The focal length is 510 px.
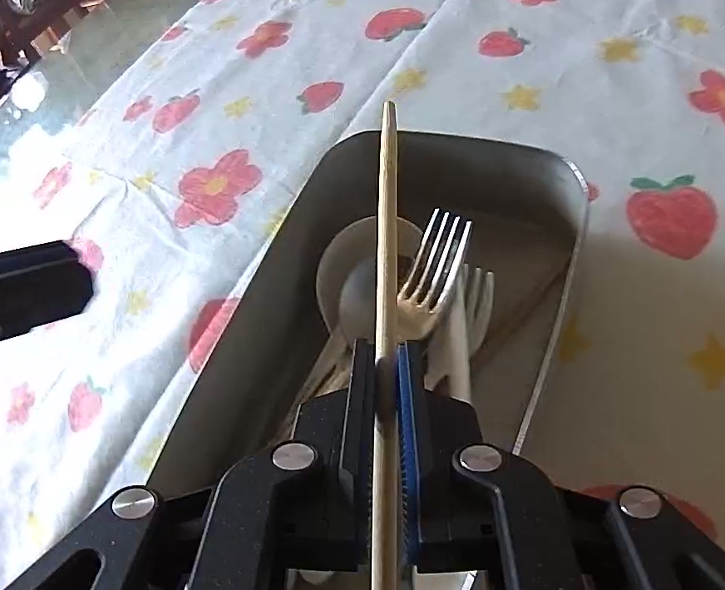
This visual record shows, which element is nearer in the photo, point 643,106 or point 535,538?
point 535,538

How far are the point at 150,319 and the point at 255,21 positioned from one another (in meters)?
0.32

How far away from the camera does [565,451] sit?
0.620 ft

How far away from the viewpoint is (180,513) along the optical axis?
0.08m

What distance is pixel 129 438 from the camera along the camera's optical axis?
25.3cm

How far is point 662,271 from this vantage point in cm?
20.9

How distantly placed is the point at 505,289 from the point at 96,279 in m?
0.27

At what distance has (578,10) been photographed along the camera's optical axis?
317 mm

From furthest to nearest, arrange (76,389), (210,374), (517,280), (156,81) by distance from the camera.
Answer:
1. (156,81)
2. (76,389)
3. (517,280)
4. (210,374)

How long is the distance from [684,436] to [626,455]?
0.03 metres

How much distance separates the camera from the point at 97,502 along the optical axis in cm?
23.8

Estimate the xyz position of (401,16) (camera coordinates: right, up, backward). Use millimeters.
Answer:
(31, 226, -373)

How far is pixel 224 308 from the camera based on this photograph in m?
0.28

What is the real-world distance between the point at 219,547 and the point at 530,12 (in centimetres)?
39.3

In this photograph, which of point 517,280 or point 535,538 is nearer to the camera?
point 535,538

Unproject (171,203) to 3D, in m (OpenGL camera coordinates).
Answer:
(-0.134, 0.061, -0.338)

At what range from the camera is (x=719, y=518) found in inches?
5.98

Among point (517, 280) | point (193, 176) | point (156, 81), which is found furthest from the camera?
point (156, 81)

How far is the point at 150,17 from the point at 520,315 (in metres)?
0.62

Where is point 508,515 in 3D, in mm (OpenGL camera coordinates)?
(21, -33, -69)

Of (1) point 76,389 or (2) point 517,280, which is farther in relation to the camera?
(1) point 76,389

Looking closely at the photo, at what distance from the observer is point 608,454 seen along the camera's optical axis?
0.18m

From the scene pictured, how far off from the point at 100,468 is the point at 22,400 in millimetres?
100
